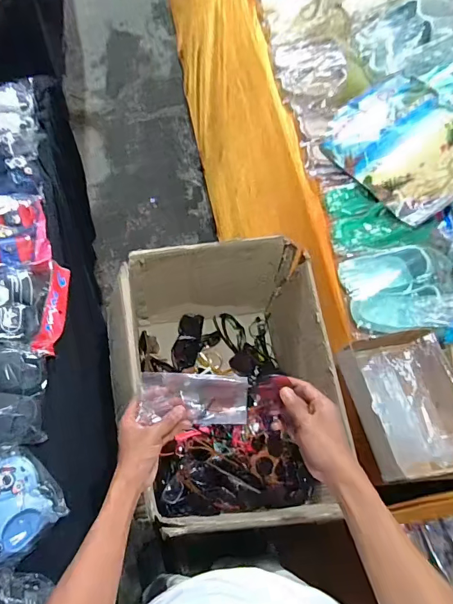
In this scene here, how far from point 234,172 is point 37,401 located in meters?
1.012

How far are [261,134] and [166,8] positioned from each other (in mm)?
1540

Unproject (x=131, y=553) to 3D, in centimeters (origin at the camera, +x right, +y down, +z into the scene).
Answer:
(-27.8, 74.4, 110.6)

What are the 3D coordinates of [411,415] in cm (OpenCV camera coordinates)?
(30.8, 20.3, 75.9)

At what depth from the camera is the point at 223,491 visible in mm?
788

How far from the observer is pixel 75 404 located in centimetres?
96.6

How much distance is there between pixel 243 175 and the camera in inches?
53.84

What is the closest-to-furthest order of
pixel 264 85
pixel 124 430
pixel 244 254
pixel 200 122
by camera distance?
pixel 124 430, pixel 244 254, pixel 264 85, pixel 200 122

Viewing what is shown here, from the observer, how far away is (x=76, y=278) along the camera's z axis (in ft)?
3.421

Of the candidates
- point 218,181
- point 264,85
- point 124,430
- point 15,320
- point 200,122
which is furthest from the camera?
point 200,122

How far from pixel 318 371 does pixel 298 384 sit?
0.293 meters

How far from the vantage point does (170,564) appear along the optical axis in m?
1.116

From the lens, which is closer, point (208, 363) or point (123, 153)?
point (208, 363)

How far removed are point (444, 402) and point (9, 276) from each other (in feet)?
2.657

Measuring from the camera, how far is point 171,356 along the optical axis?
983mm

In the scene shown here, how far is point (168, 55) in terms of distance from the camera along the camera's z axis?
2154 millimetres

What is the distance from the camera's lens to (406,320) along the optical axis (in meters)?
0.852

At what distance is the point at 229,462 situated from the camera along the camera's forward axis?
0.825 meters

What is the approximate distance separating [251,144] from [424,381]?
2.634 feet

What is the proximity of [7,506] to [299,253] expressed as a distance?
0.722 metres

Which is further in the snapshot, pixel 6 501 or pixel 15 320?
pixel 15 320

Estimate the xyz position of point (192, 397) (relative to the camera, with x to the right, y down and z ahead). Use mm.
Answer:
(-49, 134, 559)
